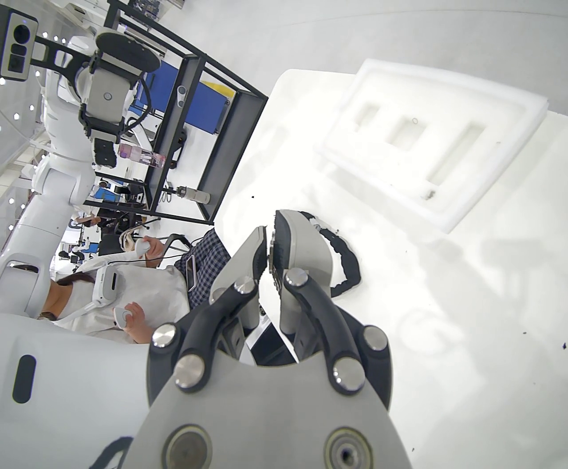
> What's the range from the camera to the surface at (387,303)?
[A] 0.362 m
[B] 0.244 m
[A] 0.362 m
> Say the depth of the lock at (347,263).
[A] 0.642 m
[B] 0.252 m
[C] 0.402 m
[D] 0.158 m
[C] 0.402 m
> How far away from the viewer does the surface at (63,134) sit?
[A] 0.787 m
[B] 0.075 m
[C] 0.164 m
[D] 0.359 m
[D] 0.359 m
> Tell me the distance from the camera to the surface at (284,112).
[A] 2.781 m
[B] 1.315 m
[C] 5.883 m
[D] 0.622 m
[D] 0.622 m
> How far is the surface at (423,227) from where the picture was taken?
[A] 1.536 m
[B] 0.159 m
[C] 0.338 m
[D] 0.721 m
[C] 0.338 m
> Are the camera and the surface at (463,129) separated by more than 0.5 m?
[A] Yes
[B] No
[B] No
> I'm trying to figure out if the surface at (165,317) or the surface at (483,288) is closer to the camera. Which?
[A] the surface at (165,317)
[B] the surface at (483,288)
[B] the surface at (483,288)
